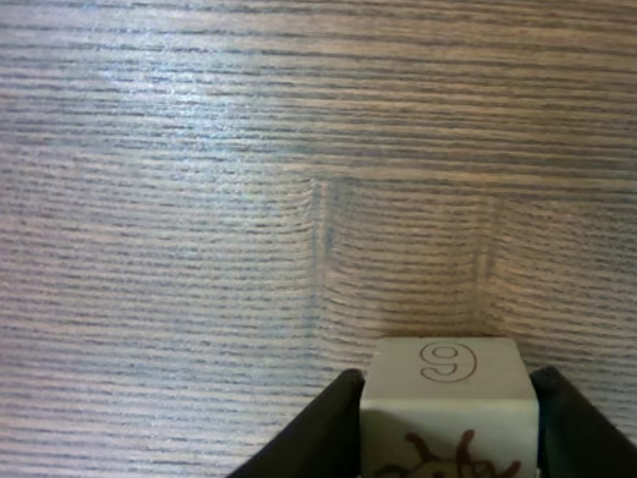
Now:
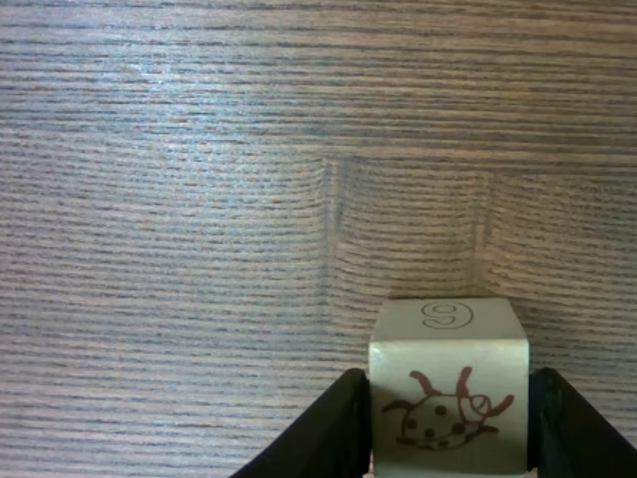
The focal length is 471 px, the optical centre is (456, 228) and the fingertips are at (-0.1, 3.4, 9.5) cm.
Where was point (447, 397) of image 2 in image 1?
[446, 463]
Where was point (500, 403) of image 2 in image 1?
[505, 470]
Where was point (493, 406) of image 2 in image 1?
[497, 473]
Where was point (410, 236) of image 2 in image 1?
[407, 265]
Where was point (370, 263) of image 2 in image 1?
[362, 294]
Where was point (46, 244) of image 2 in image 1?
[8, 267]
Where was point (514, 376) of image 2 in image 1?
[522, 441]
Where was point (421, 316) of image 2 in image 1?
[418, 363]
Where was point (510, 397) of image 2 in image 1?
[517, 464]
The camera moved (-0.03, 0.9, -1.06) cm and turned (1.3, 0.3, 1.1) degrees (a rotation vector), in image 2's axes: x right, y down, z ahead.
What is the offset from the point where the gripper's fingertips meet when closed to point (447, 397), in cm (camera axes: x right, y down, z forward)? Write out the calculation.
Same point in image 1: (446, 463)
Lens distortion: small
With the camera's turn undone = (446, 463) rotated by (-1.3, -0.3, -1.1) degrees = (448, 477)
Shift in y = 477 - 397 = 80 px
Pixels from centre = 477 - 228 = 249 px
Depth = (focal length * move down - pixels from centre * move ahead) / shift = (471 * 0.9 - 249 * (-1.06)) / 80 = (423.9 - (-263.94)) / 80 = 687.84 / 80 = 8.6 cm
Right of the camera = (x - centre x) * depth / focal length = (447 - 456) * 8.6 / 471 = -0.2 cm
Down from the camera = (y - centre y) * depth / focal length = (397 - 228) * 8.6 / 471 = 3.1 cm
From the fingertips = (right, down, depth) - fingertips = (-0.2, 3.1, 8.6) - (-0.1, 3.4, 9.5) = (-0.1, -0.3, -0.9) cm
If I closed now, would that point be between the fingertips? yes
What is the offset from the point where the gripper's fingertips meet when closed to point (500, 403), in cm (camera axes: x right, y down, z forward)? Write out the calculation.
Same point in image 1: (505, 470)
Lens distortion: small
With the camera's turn undone = (505, 470) rotated by (-1.3, -0.3, -1.1) degrees = (508, 483)
Shift in y = 483 - 403 = 80 px
Pixels from centre = 483 - 228 = 255 px
Depth = (focal length * move down - pixels from centre * move ahead) / shift = (471 * 0.9 - 255 * (-1.06)) / 80 = (423.9 - (-270.3)) / 80 = 694.2 / 80 = 8.7 cm
Right of the camera = (x - centre x) * depth / focal length = (500 - 456) * 8.7 / 471 = 0.8 cm
Down from the camera = (y - centre y) * depth / focal length = (403 - 228) * 8.7 / 471 = 3.2 cm
From the fingertips = (right, down, depth) - fingertips = (0.8, 3.2, 8.7) - (-0.1, 3.4, 9.5) = (0.9, -0.2, -0.8) cm
If I closed now, would that point be between the fingertips? yes
